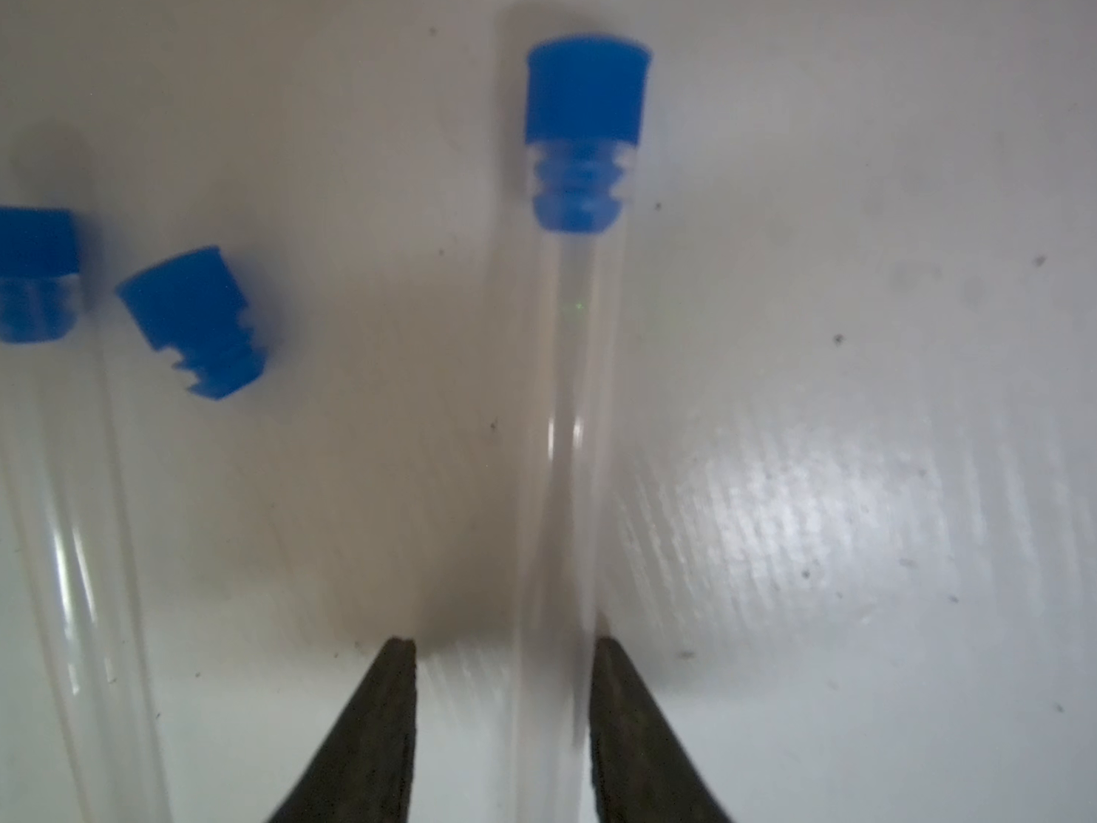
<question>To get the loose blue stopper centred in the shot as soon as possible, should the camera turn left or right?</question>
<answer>left</answer>
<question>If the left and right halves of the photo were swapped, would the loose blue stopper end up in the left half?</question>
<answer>no</answer>
